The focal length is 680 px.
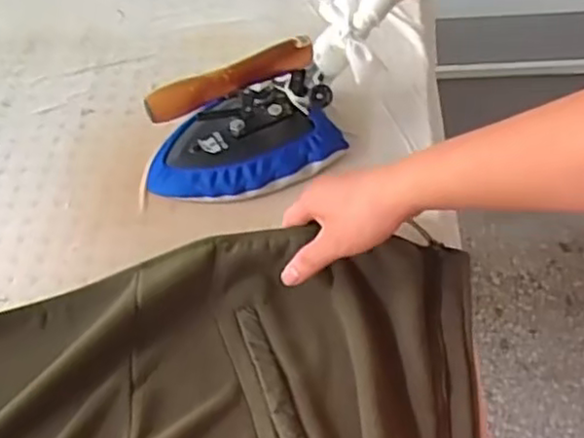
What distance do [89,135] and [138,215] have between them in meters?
0.138

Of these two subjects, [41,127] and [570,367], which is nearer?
[41,127]

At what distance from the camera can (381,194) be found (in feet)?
1.745

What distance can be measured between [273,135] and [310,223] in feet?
0.457

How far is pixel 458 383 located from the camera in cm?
55.1

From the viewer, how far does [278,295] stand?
0.600 m

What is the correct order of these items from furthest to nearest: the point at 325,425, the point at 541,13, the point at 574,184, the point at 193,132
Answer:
the point at 541,13 > the point at 193,132 > the point at 325,425 > the point at 574,184

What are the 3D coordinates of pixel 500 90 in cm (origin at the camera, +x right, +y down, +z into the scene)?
(47.4, -29.3, 156.3)

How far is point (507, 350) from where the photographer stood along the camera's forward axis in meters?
1.544

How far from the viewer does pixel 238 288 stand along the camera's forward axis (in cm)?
60.4

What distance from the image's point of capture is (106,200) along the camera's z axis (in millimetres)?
698

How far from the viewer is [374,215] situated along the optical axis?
0.538 meters

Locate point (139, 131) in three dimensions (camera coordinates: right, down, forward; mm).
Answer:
(-171, -98, 751)

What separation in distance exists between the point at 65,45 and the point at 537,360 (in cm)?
120.1

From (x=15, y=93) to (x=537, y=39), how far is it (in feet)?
3.667

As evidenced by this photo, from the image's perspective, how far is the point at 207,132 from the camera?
70.1 cm

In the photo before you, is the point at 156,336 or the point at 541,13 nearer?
the point at 156,336

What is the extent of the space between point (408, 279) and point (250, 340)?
14.6cm

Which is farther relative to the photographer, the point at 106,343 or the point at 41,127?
the point at 41,127

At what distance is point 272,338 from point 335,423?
9.0 cm

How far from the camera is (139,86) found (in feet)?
2.615

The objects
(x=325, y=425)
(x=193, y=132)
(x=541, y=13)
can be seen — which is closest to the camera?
(x=325, y=425)

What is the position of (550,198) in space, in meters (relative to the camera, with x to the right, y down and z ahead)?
(0.177, -0.014, 0.474)
